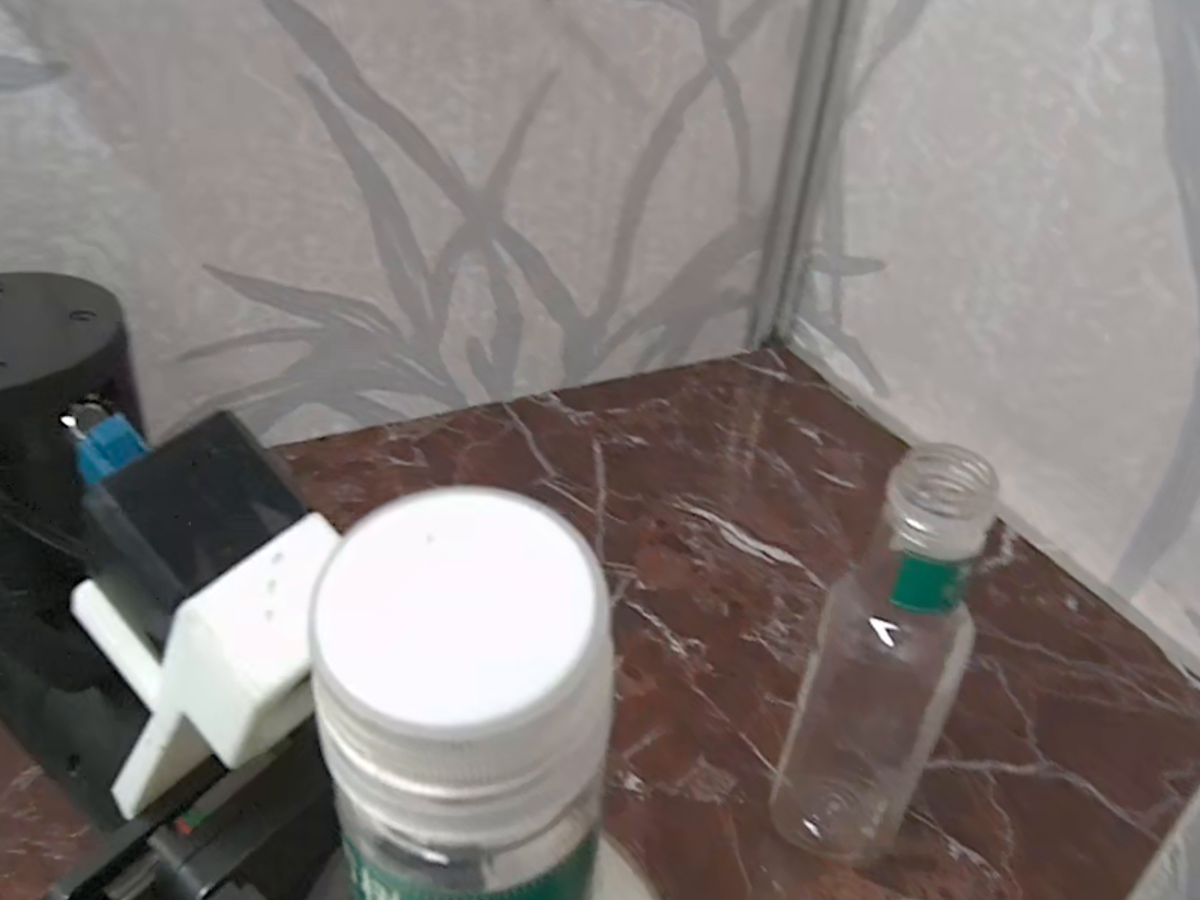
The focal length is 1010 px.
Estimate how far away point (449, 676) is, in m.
0.124
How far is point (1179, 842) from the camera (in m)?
0.421
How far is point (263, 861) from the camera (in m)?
0.213
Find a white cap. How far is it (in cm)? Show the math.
Position in the image: (457, 603)
Edge pixels: (461, 489), (461, 843)
Size in pixels = 843 - 489 = 354 px
Actual size ≈ 4.5 cm
Depth = focal length × actual size / size in pixels = 1010 × 4.5 / 354 = 12.8 cm
